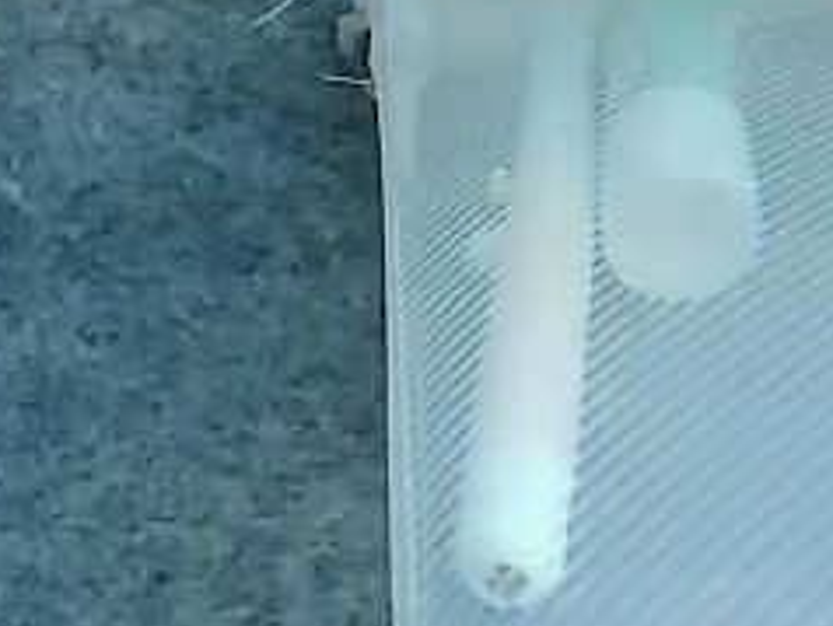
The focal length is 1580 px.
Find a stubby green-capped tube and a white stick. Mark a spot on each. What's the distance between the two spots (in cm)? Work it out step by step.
Stubby green-capped tube: at (673, 148), depth ≈ 27.3 cm
White stick: at (533, 319), depth ≈ 25.4 cm
Gap across the image ≈ 4.0 cm
Depth gap = 27.3 - 25.4 = 1.9 cm
Distance = sqrt(gap across the image^2 + depth gap^2) = sqrt(4.0^2 + 1.9^2) = 4.4 cm
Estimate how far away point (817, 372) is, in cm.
24.5
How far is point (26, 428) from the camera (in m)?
0.306
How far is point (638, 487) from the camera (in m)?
0.240
